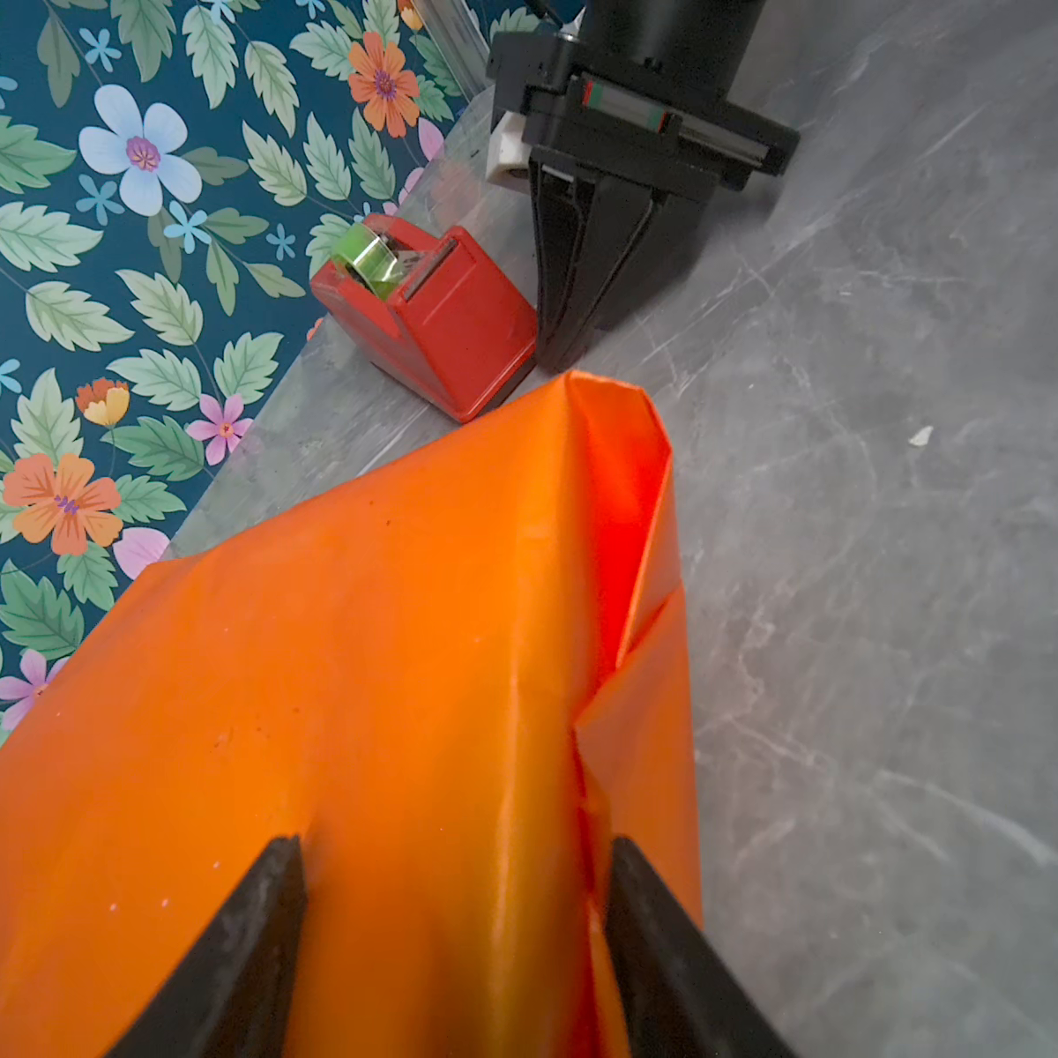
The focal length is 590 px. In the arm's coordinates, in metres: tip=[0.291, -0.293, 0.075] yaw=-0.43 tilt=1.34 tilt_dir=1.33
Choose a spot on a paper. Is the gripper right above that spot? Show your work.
Paper: at (375, 686)
Going straight down, the gripper lands at: (450, 876)
Offset right in the picture ≈ -0.004 m
Offset up in the picture ≈ 0.027 m
Picture right, in the arm's axes = (cos(yaw), sin(yaw)) = (cos(-0.43), sin(-0.43)) = (0.909, -0.417)
Picture up, in the arm's axes = (-sin(yaw), cos(yaw)) = (0.417, 0.909)
Move = offset right × picture right + offset up × picture up = -0.004 × (0.909, -0.417) + 0.027 × (0.417, 0.909) = (0.008, 0.026) m
Goal = tip + move = (0.291, -0.293) + (0.008, 0.026) = (0.299, -0.267) m
Length of the move = √(0.008² + 0.026²) = 0.027 m
Lined up (within 0.02 m)? 0.027 ≥ 0.02, so no
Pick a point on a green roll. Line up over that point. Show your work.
Green roll: at (370, 257)
Going straight down, the gripper lands at: (450, 876)
Offset right in the picture ≈ -0.039 m
Offset up in the picture ≈ 0.280 m
Picture right, in the arm's axes = (cos(yaw), sin(yaw)) = (cos(-0.43), sin(-0.43)) = (0.909, -0.417)
Picture up, in the arm's axes = (-sin(yaw), cos(yaw)) = (0.417, 0.909)
Move = offset right × picture right + offset up × picture up = -0.039 × (0.909, -0.417) + 0.280 × (0.417, 0.909) = (0.081, 0.271) m
Goal = tip + move = (0.291, -0.293) + (0.081, 0.271) = (0.372, -0.022) m
Length of the move = √(0.081² + 0.271²) = 0.283 m
Lined up before the move (within 0.02 m)? 0.283 ≥ 0.02, so no
